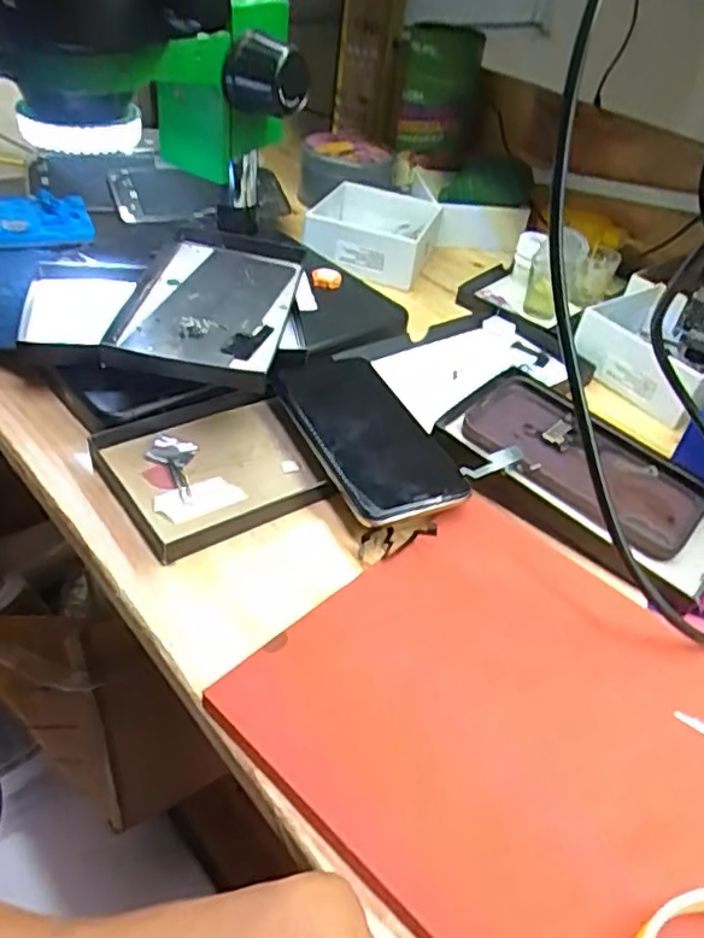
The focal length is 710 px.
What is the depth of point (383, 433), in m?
0.430
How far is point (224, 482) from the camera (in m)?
0.411
